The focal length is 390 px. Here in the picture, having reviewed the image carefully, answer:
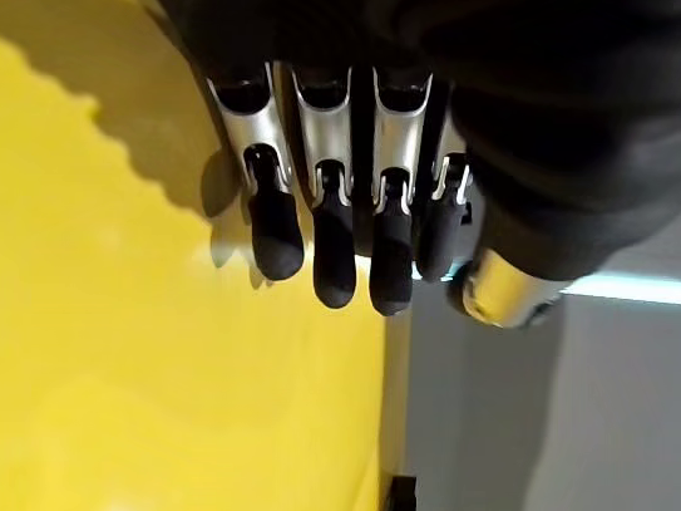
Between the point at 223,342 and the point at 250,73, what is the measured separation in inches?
3.15

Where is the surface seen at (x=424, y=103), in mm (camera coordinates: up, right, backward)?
(39, 22, -101)

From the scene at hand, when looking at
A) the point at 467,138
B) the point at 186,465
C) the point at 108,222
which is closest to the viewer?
the point at 467,138

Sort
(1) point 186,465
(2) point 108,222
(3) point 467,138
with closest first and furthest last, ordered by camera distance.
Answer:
(3) point 467,138
(2) point 108,222
(1) point 186,465

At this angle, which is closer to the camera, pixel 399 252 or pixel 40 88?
pixel 40 88

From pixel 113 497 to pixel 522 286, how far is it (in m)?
0.107

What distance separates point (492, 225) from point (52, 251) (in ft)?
0.285

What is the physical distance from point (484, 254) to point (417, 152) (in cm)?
3.8

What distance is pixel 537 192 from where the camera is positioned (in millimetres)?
66

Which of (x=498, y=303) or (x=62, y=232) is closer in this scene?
(x=62, y=232)

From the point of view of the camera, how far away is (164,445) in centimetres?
10.6

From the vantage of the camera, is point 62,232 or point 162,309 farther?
point 162,309

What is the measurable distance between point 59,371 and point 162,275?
0.031 meters

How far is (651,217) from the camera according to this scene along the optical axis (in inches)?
2.59

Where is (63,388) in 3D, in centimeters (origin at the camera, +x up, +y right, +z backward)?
(-2.7, -5.5, -8.0)

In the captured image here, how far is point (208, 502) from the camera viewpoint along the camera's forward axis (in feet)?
0.408

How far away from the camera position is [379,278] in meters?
0.128

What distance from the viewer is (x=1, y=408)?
0.069 m

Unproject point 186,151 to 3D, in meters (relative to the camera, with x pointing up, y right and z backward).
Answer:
(0.027, -0.041, -0.108)

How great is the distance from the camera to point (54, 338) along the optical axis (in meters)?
0.078

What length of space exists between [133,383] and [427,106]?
103mm

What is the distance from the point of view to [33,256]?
0.074 metres

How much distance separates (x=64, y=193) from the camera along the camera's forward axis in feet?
0.268
